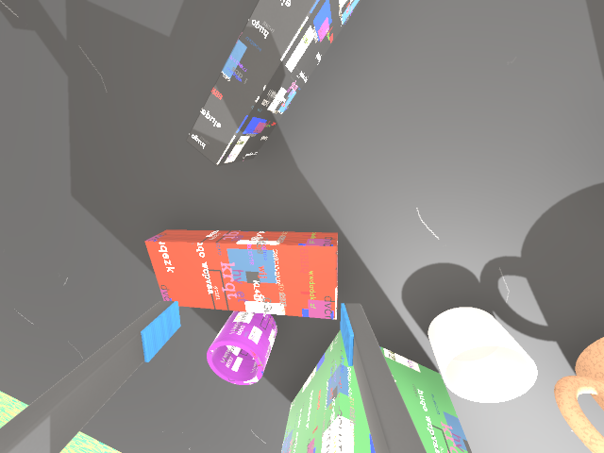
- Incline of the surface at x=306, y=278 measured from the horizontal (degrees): 0
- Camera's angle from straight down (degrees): 23
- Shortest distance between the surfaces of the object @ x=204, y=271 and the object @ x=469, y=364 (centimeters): 7.4
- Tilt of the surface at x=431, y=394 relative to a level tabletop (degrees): 90
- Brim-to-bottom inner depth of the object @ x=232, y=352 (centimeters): 3.3
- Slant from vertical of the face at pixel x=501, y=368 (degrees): 2
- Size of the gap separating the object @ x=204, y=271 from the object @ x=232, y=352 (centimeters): 1.4
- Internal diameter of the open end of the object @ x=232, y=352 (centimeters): 3.8
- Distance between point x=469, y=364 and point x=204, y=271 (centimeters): 21.7
